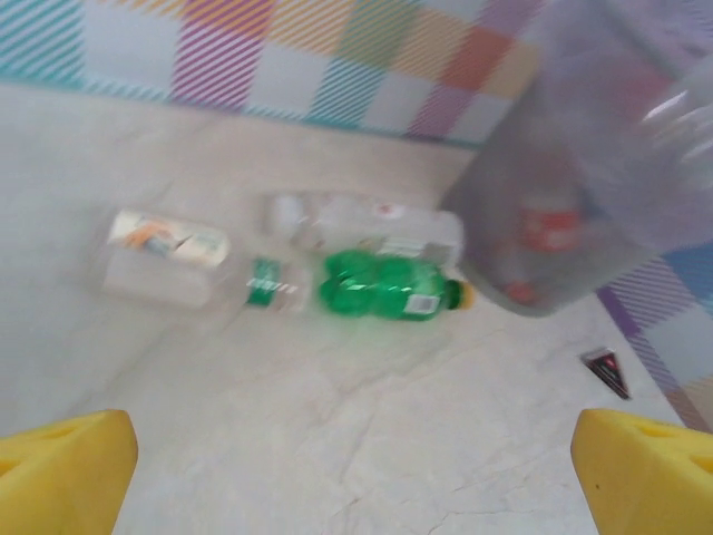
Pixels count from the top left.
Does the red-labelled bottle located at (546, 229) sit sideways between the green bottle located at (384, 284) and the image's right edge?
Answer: Yes.
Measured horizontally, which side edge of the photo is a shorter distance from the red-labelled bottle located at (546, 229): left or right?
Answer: Right.
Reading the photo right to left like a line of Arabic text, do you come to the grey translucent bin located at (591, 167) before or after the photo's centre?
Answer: Before.
